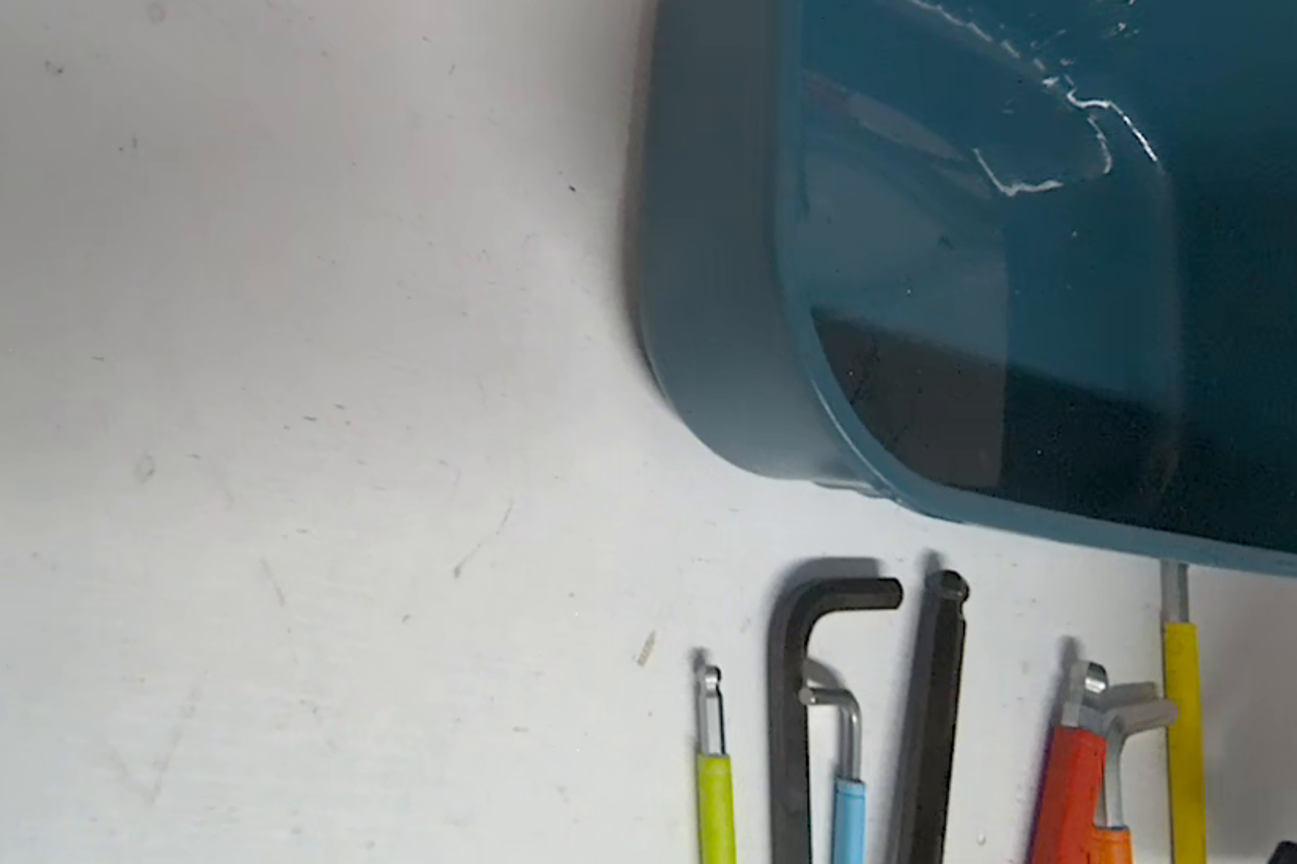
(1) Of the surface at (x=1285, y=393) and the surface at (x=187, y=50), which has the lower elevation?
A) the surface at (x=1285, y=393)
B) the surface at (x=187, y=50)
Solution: B)
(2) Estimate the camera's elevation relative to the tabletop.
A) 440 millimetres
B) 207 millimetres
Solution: B)
